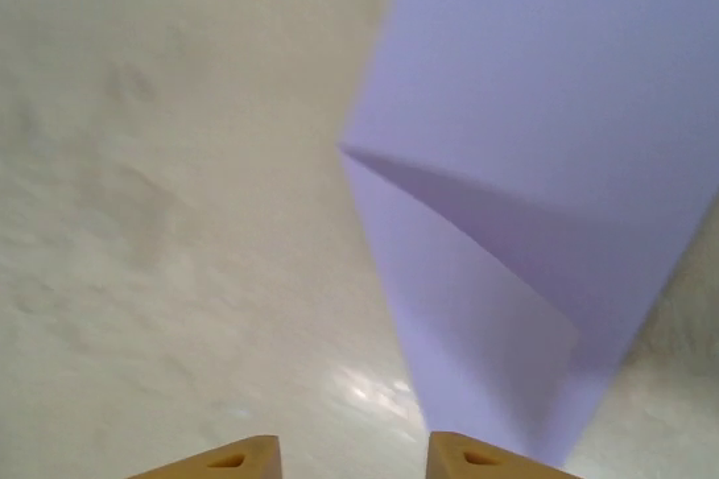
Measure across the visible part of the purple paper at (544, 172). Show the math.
True size ~ 9.8 cm
Edge pixels: (357, 104), (696, 227)
Size in pixels = sqrt((696 - 357)**2 + (227 - 104)**2) = 361 px
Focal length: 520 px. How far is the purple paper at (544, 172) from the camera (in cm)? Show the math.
Distance from the camera = focal length * true size / size in pixels = 520 * 9.8 / 361 = 14.1 cm
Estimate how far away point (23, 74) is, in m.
0.262
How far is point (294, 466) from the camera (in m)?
0.186
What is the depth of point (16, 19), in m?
0.263
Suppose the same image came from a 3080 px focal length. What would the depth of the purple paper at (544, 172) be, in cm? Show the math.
Distance from the camera = focal length * true size / size in pixels = 3080 * 9.8 / 361 = 83.6 cm
